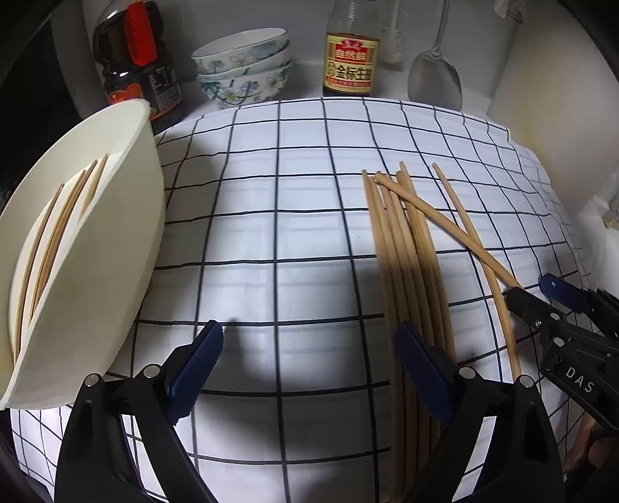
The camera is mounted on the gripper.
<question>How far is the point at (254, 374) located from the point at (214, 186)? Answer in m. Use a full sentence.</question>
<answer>The point at (254, 374) and the point at (214, 186) sit about 0.145 metres from each other.</answer>
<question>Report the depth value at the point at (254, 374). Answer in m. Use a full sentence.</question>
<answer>The distance between the lens and the point at (254, 374) is 0.112 metres.</answer>
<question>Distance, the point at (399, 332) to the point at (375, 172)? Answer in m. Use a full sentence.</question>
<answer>The distance from the point at (399, 332) to the point at (375, 172) is 0.139 metres.</answer>
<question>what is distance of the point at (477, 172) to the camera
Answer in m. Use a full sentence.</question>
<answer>In camera coordinates, the point at (477, 172) has a depth of 0.201 metres.</answer>
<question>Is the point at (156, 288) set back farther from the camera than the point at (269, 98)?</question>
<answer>no</answer>
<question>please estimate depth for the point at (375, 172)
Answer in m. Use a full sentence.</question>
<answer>From where the picture was taken, the point at (375, 172) is about 0.189 metres away.</answer>
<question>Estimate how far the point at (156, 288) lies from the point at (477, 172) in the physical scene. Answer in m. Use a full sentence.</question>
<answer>From the point at (477, 172) to the point at (156, 288) it is 0.316 metres.</answer>
